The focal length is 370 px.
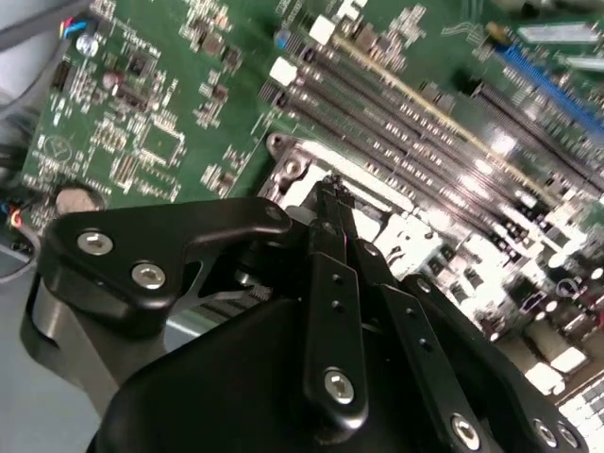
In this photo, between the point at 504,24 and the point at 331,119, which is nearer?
the point at 504,24

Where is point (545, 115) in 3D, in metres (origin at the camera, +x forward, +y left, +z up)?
(0.172, -0.114, 0.051)

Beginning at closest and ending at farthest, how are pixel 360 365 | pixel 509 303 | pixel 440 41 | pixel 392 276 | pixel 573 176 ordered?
pixel 360 365 → pixel 392 276 → pixel 440 41 → pixel 573 176 → pixel 509 303

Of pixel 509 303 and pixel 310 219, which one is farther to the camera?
pixel 509 303

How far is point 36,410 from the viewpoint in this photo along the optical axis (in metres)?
0.28

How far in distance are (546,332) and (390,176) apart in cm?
13.8

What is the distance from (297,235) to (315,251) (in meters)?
0.01

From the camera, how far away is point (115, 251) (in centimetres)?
7.3

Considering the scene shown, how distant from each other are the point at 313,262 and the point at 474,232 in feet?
0.45

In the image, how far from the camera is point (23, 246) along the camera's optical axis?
18.9 centimetres

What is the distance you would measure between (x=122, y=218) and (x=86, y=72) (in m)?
0.11

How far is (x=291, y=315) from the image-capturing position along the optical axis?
0.278 ft

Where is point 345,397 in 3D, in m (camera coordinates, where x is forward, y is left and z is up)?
(0.062, -0.007, -0.029)

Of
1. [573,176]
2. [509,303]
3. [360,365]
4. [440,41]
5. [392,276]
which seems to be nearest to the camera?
[360,365]

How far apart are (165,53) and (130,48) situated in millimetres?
15

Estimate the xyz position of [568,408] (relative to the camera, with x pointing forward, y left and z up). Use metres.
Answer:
(0.207, -0.150, -0.103)

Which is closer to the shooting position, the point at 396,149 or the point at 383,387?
the point at 383,387

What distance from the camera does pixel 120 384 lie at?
6.2cm

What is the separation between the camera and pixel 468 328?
10.3cm

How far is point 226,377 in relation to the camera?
64 mm

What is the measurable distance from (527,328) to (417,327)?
0.604 feet

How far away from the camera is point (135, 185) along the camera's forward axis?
0.18 m

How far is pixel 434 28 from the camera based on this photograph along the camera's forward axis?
6.06 inches
